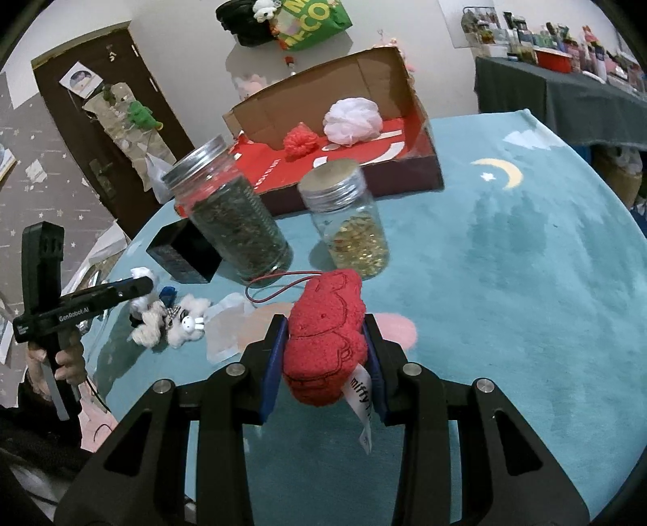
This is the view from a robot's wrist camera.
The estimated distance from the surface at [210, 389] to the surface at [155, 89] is 192.2 cm.
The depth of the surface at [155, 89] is 111.5 cm.
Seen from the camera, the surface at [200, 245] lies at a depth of 24.7 cm.
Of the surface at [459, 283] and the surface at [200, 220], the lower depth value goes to the surface at [459, 283].
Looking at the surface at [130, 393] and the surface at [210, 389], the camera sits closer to the surface at [210, 389].
